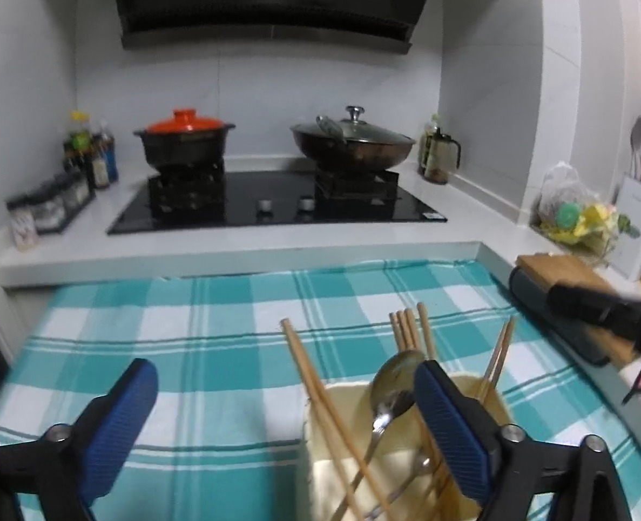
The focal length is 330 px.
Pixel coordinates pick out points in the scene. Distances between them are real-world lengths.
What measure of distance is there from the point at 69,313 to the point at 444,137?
1.13 m

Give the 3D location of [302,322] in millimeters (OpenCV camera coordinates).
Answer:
(-25, 89, 480)

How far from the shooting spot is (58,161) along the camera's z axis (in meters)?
0.69

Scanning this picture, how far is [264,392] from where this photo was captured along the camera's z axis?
1.184 feet

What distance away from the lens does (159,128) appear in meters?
0.65

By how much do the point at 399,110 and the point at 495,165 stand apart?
39.7cm

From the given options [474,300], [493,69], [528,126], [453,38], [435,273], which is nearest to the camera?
[474,300]

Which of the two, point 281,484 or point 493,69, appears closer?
point 281,484

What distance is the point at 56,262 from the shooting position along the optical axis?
1.508ft

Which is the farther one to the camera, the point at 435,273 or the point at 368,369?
the point at 435,273

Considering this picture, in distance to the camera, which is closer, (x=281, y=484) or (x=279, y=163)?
(x=281, y=484)

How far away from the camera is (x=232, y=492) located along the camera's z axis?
0.805ft

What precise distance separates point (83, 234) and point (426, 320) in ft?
2.15

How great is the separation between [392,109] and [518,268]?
0.74m

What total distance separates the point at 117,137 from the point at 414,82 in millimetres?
1022

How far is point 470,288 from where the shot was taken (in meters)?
0.60

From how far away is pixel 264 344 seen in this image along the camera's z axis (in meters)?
0.43

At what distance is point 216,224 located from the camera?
623 millimetres

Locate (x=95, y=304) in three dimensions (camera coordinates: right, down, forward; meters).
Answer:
(-0.365, 0.071, 0.451)

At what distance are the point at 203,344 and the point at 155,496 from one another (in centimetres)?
22.2

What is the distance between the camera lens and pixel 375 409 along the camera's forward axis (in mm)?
229

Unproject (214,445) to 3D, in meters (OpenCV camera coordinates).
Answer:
(-0.104, 0.189, 0.289)

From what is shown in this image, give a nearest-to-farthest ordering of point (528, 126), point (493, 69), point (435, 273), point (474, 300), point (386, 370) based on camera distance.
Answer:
point (386, 370)
point (474, 300)
point (435, 273)
point (528, 126)
point (493, 69)
